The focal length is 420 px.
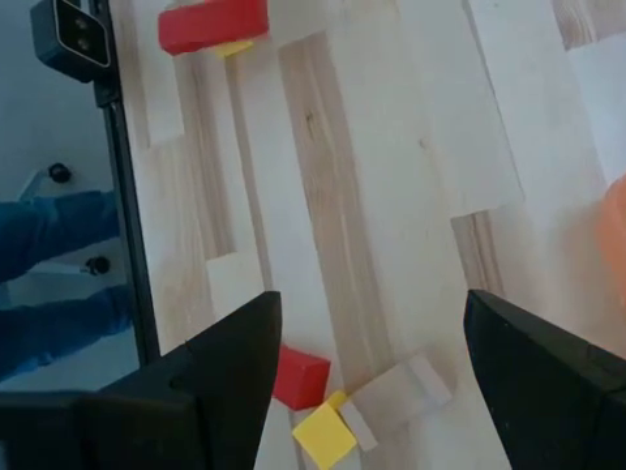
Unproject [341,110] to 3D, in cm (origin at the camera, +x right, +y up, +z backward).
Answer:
(2.0, 8.6, -29.2)

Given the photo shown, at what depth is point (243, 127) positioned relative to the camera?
0.320 metres

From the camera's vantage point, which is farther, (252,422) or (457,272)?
(457,272)

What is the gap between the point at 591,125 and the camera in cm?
23.4

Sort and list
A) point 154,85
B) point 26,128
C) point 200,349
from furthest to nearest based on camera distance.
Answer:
point 26,128 > point 154,85 > point 200,349

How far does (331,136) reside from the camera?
293 millimetres

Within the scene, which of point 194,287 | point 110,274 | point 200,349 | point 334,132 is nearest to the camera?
point 200,349

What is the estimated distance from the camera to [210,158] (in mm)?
330

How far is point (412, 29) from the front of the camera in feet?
0.907

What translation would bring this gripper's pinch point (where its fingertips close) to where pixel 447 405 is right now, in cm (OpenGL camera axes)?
(6.7, -8.5, -14.6)

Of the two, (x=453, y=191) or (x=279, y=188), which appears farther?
(x=279, y=188)

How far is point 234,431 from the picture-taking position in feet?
0.240

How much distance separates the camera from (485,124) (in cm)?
25.6

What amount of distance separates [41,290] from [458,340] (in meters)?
1.645

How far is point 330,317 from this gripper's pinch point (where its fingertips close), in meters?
0.181

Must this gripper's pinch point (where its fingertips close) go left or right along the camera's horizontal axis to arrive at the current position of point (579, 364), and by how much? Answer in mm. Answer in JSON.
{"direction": "right", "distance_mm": 26}

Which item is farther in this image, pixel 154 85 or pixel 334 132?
pixel 154 85

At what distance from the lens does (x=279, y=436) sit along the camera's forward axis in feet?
0.964

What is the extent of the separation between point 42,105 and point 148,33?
1564 mm

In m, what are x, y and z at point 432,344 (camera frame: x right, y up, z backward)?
(0.074, -0.068, -0.260)

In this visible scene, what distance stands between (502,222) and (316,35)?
0.183 m

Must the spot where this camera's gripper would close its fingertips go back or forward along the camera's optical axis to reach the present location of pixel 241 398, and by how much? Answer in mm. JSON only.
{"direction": "back", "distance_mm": 32}

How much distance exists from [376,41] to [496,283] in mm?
178

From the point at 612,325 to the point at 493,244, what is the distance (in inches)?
3.01

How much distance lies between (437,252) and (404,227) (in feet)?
0.085

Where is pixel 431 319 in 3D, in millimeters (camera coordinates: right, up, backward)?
(74, -53, -261)

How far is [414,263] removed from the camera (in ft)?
0.877
